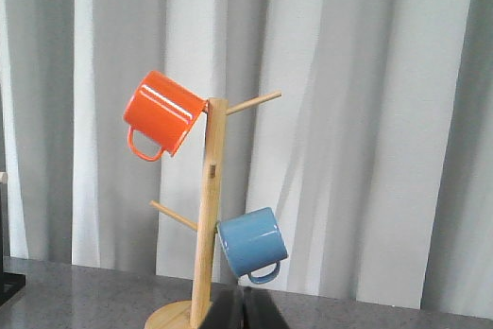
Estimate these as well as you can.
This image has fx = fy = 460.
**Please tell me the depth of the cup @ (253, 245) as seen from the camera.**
Approx. 52.3 cm

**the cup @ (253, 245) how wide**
Approx. 6.7 cm

